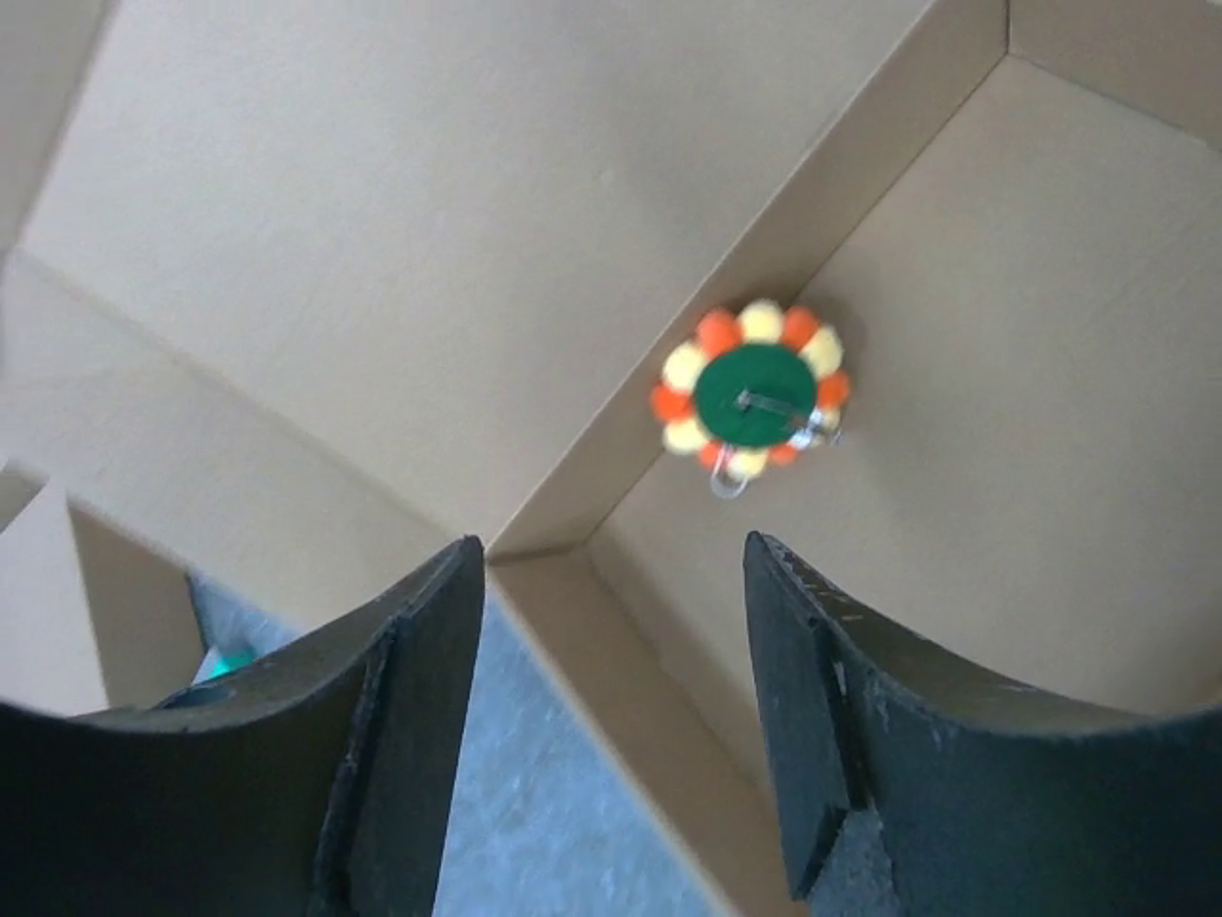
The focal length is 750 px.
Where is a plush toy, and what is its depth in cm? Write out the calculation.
Location: (753, 392)
Opposite edges: (663, 438), (839, 338)
Size in pixels = √((839 − 663)² + (438 − 338)²) = 202 px
Actual size ≈ 6.9 cm
Depth = focal length × actual size ÷ size in pixels = 750 × 6.9 ÷ 202 = 25.6 cm
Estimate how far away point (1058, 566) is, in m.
0.233
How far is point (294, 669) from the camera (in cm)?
8.4
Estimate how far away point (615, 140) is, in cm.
21.8
